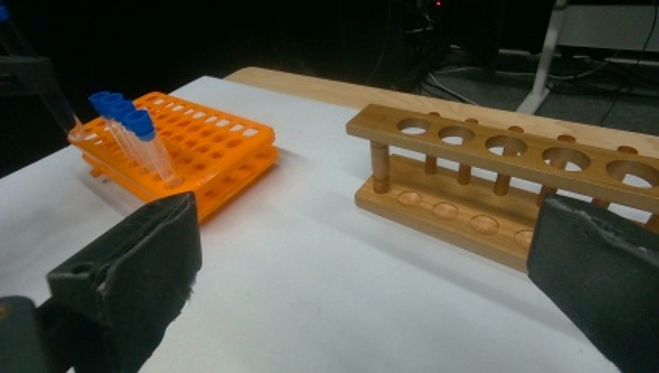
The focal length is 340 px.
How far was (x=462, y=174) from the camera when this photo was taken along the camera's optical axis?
276mm

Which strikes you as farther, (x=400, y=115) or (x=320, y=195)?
(x=320, y=195)

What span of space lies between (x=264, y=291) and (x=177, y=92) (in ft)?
1.507

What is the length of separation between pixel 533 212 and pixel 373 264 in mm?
124

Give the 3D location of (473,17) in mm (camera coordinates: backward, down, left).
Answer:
(-1632, -817, -703)

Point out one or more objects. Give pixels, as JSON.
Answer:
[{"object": "wooden rack", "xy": [496, 179]}]

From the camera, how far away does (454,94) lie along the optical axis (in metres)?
1.694

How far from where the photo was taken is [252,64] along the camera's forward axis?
1.548m

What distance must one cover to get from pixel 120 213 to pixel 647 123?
5.680 ft

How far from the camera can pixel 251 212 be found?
1.043 ft

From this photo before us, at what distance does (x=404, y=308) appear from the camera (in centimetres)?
22.2

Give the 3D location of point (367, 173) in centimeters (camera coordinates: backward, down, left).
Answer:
(-33.5, -1.2, -3.8)

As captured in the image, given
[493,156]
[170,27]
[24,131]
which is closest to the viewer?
[493,156]

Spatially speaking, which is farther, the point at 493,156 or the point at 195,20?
the point at 195,20

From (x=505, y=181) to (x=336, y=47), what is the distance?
56.05 inches

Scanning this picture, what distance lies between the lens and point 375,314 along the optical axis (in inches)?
8.75

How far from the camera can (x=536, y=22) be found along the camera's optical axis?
1745 millimetres

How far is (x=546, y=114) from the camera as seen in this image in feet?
4.681
